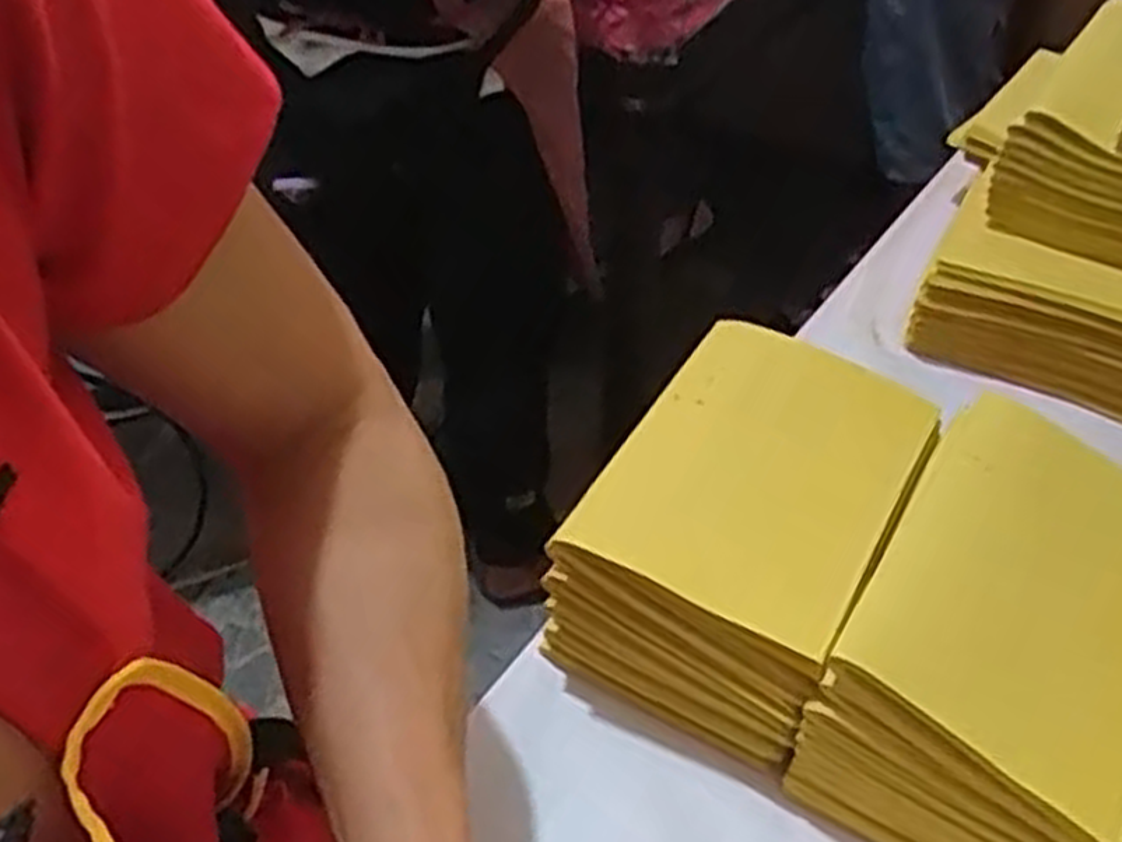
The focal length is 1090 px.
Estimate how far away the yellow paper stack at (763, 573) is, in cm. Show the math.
Endpoints: (817, 347), (646, 711)
Physical span ≈ 18.1 cm
Span in pixels = √((817 − 646)² + (711 − 347)²) = 402 px
Depth = focal length × physical span / span in pixels = 1090 × 18.1 / 402 = 49.1 cm
